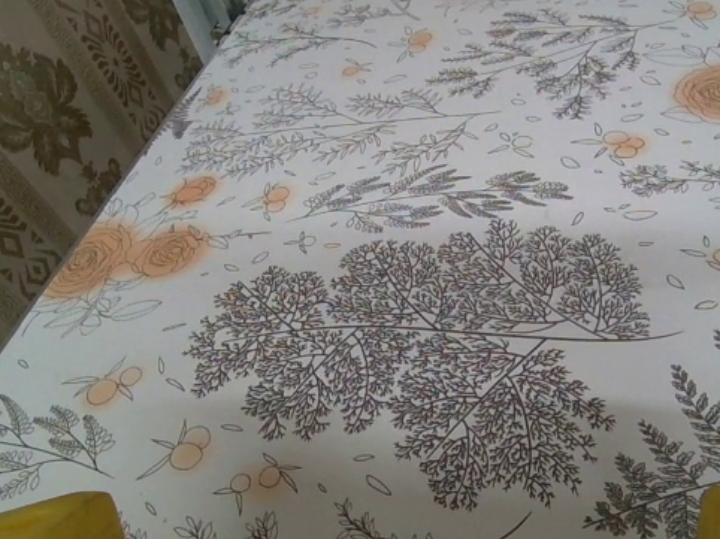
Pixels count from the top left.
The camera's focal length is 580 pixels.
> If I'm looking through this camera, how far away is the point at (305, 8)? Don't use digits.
fifteen inches
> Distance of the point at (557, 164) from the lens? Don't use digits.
nine inches
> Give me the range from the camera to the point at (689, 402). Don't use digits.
six inches
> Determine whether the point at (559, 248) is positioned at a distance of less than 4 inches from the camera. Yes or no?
no
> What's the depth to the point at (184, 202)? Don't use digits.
eleven inches
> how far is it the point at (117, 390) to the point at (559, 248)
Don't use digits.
six inches
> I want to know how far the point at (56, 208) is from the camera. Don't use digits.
fourteen inches
